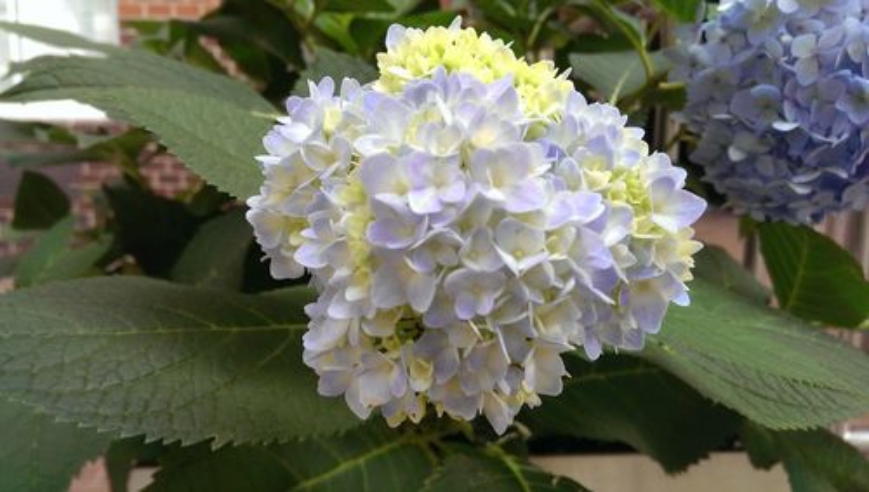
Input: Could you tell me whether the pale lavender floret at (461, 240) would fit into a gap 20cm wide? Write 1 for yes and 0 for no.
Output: 1
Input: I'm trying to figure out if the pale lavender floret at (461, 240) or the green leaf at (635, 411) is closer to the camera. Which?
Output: the pale lavender floret
